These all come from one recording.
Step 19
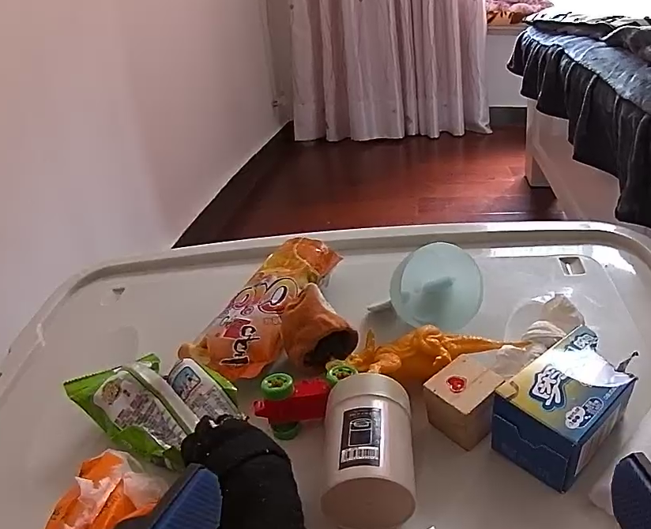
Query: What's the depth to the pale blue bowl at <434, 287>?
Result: 0.324 meters
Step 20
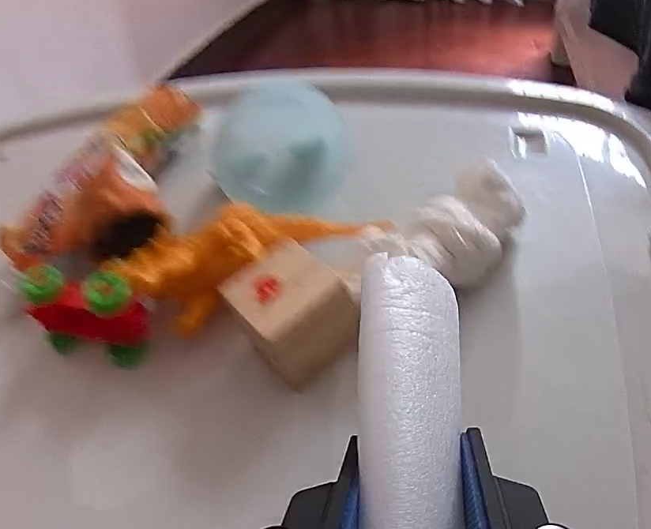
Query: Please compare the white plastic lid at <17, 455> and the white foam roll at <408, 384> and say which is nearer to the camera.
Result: the white foam roll
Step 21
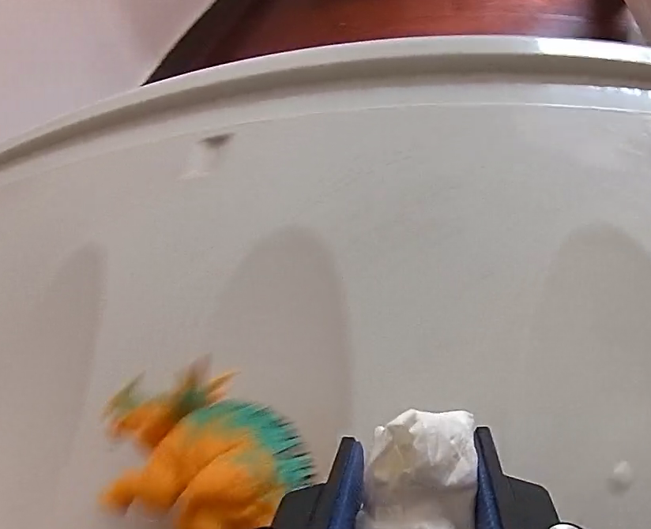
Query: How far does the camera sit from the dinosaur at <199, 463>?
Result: 0.117 meters
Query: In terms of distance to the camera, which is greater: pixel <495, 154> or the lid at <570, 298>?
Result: pixel <495, 154>
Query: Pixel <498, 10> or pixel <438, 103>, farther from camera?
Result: pixel <498, 10>
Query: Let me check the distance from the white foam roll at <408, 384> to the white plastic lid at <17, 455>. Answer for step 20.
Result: 0.182 meters
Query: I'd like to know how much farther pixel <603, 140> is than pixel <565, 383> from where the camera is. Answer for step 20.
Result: 0.105 meters
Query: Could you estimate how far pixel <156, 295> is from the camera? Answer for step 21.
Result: 0.204 meters
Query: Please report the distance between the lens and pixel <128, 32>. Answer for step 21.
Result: 0.862 meters
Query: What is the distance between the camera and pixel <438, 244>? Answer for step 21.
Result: 0.177 meters
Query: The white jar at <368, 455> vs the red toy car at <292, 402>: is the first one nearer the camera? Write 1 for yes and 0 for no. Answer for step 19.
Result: 1
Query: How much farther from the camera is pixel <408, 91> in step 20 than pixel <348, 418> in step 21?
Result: 0.168 meters
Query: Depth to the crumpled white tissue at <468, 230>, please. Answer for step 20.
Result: 0.183 meters
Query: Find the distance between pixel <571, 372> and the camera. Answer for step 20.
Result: 0.163 meters
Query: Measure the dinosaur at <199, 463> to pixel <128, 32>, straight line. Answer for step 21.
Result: 0.992 meters
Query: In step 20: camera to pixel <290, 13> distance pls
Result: 1.664 meters
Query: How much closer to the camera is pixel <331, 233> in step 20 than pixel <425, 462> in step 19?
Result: 0.059 meters
